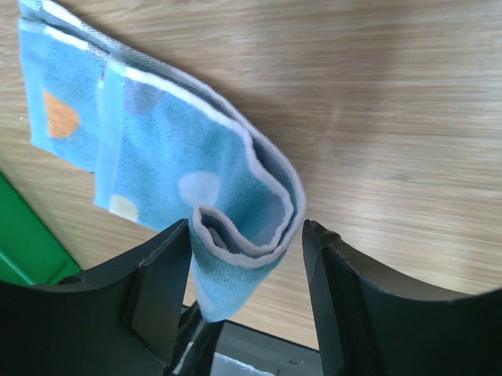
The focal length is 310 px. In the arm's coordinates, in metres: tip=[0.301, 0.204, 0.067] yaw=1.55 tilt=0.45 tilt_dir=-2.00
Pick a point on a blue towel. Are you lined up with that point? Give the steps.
Blue towel: at (171, 153)
Where the gripper would land: (246, 224)
Offset right in the picture ≈ -0.071 m
Offset up in the picture ≈ 0.000 m
Picture right, in the arm's axes = (cos(yaw), sin(yaw)) = (cos(1.55), sin(1.55)) = (0.021, 1.000)
Picture up, in the arm's axes = (-sin(yaw), cos(yaw)) = (-1.000, 0.021)
Move = offset right × picture right + offset up × picture up = -0.071 × (0.021, 1.000) + 0.000 × (-1.000, 0.021) = (-0.001, -0.071) m
Target = tip + move = (0.301, 0.204) + (-0.001, -0.071) = (0.300, 0.133) m
Distance to move = √((-0.001)² + (-0.071)²) = 0.071 m
Lined up (within 0.02 m)? 0.071 ≥ 0.02, so no
